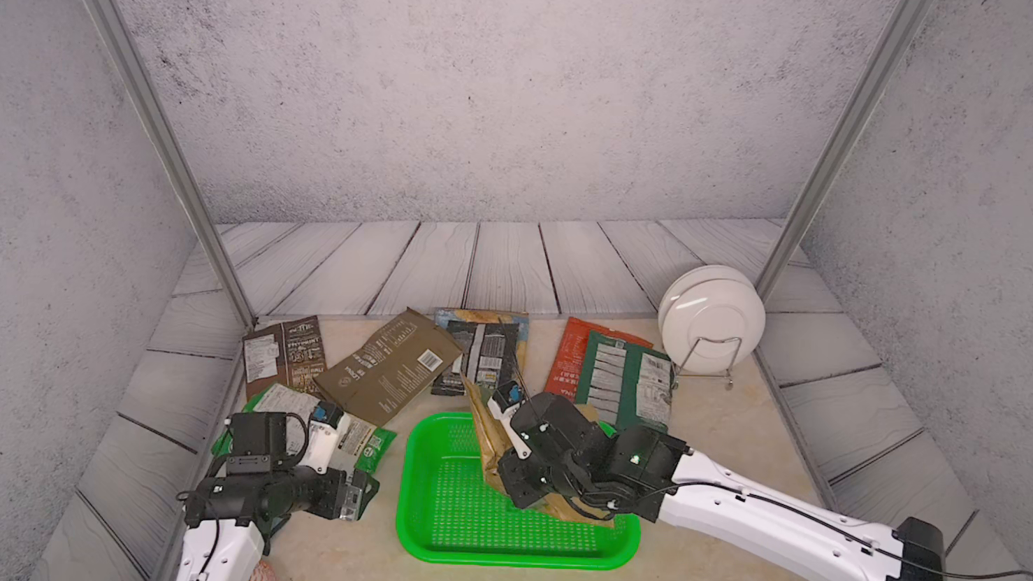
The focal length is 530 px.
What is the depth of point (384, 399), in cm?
106.3
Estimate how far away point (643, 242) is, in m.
1.11
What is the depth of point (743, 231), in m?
1.09
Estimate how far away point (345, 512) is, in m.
0.71
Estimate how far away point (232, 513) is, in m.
0.52
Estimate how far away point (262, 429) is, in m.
0.61
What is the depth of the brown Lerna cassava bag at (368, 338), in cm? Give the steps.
True span ≈ 23.0 cm
Edge pixels: (328, 370), (409, 306)
Span in pixels = √((409 − 328)² + (370 − 306)²) = 103 px
Distance from the camera = focal length × true span ÷ span in pixels = 530 × 23.0 ÷ 103 = 118.3 cm
